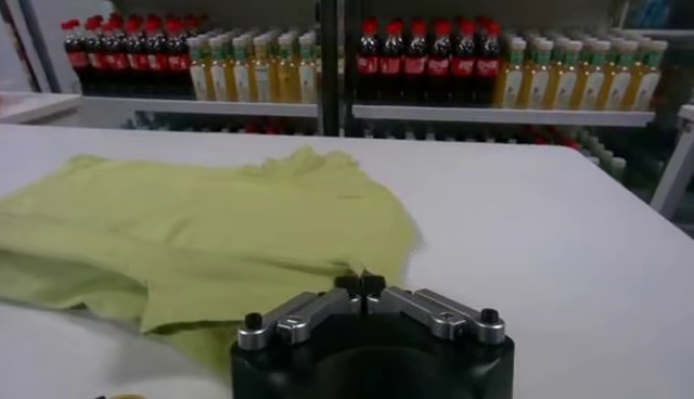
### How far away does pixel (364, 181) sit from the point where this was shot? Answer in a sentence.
Pixel (364, 181) lies at roughly 0.505 m from the camera.

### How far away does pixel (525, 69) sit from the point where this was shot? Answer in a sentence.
Pixel (525, 69) lies at roughly 1.037 m from the camera.

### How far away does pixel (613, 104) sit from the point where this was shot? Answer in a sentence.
Pixel (613, 104) lies at roughly 1.042 m from the camera.

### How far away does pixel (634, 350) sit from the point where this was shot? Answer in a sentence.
Pixel (634, 350) lies at roughly 0.271 m from the camera.

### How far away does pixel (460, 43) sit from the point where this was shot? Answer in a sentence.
Pixel (460, 43) lies at roughly 1.032 m from the camera.

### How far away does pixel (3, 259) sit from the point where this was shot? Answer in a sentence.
Pixel (3, 259) lies at roughly 0.326 m from the camera.

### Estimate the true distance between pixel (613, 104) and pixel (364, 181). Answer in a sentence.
Measured in 3D, the distance from pixel (613, 104) to pixel (364, 181) is 0.956 m.

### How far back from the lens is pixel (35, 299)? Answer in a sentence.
Pixel (35, 299) appears at a camera distance of 0.308 m.

